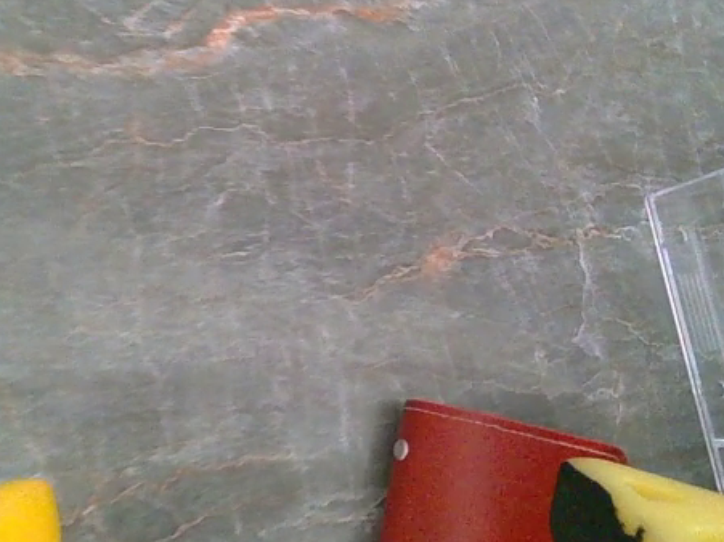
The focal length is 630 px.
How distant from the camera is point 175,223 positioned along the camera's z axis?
20.4cm

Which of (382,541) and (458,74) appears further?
(458,74)

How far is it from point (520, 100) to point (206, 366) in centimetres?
16.3

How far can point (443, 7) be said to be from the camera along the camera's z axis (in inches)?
10.14

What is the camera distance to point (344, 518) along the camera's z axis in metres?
0.204

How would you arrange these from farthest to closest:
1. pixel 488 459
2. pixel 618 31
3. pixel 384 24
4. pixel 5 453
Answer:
pixel 618 31 → pixel 384 24 → pixel 488 459 → pixel 5 453

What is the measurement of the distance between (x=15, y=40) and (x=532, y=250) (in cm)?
19.9

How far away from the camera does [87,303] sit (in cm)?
19.0

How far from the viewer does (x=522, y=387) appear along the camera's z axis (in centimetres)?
23.4

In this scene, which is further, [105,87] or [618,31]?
[618,31]

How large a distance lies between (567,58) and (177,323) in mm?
195

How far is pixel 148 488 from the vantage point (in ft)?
0.608

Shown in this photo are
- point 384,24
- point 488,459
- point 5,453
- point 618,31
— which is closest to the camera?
point 5,453

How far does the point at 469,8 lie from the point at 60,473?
229 mm

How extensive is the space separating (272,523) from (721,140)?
249 mm

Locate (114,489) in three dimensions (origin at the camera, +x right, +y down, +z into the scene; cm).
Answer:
(-7.4, 6.6, 18.2)

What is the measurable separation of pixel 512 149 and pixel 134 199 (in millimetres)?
146

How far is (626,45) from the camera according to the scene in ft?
0.936

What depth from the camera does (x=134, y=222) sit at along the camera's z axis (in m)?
0.199

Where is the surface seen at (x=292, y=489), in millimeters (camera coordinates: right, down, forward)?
(-22, 69, 200)

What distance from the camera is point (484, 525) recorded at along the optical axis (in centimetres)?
19.5

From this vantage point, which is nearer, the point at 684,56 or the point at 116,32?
the point at 116,32

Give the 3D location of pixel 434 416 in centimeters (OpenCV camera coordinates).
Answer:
(2.2, 4.5, 20.2)
